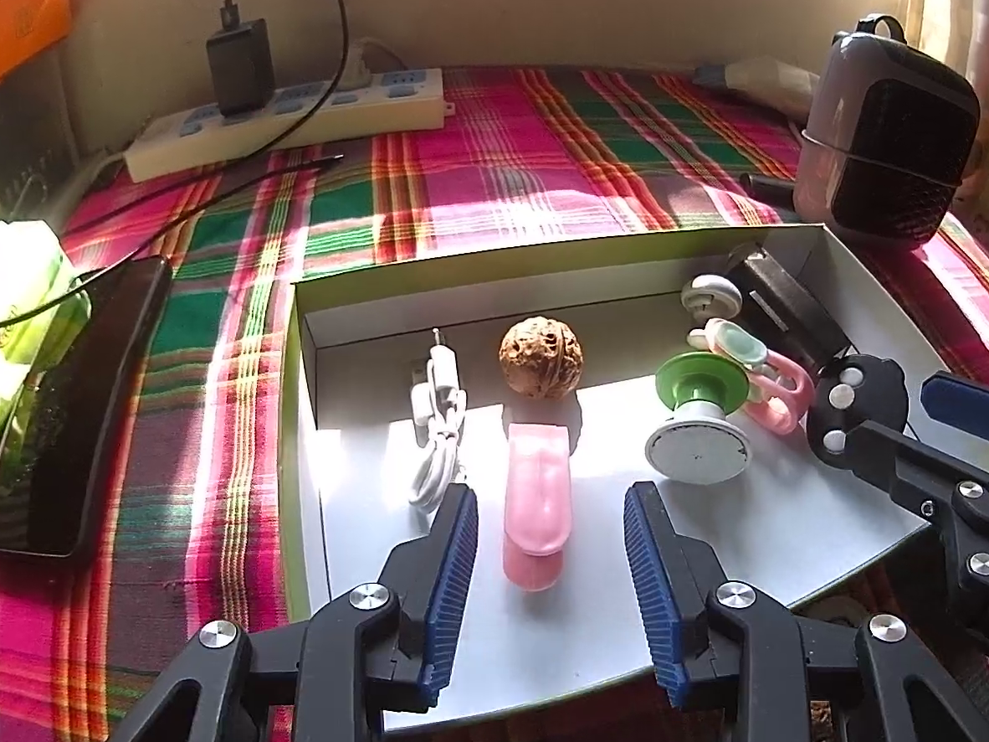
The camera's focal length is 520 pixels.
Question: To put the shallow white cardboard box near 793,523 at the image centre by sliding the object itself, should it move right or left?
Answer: Left.

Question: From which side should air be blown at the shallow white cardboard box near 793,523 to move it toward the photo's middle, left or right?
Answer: Right.

